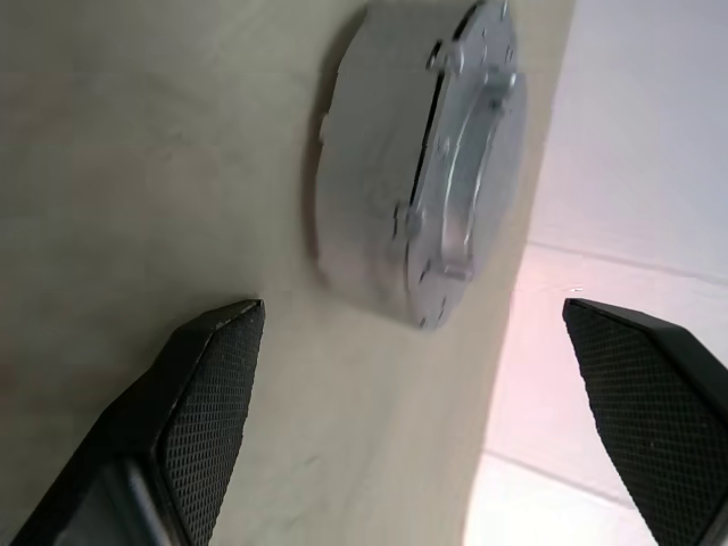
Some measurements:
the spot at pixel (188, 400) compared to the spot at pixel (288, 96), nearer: spot at pixel (188, 400)
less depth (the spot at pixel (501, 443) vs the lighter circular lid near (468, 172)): lighter circular lid near (468, 172)
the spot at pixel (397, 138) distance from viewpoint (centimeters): 9
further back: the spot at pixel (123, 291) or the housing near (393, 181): housing near (393, 181)
